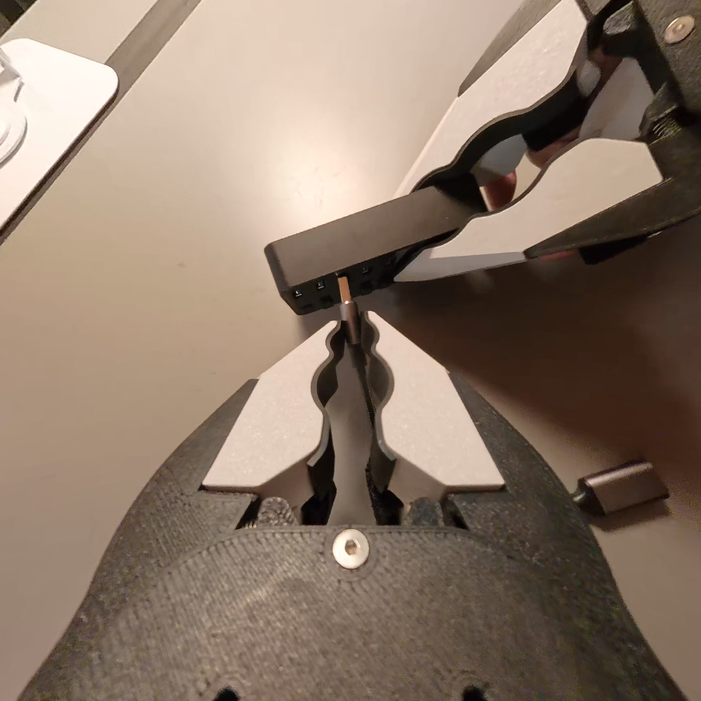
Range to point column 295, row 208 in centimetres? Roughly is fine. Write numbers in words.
Twenty-one centimetres.
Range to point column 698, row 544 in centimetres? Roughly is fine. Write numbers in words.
Fourteen centimetres.
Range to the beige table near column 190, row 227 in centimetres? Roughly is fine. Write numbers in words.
Twenty-two centimetres.
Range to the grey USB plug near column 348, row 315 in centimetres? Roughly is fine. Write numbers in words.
Fourteen centimetres.
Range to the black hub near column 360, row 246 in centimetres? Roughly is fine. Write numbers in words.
Fourteen centimetres.
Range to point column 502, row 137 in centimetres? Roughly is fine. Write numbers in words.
Thirteen centimetres.
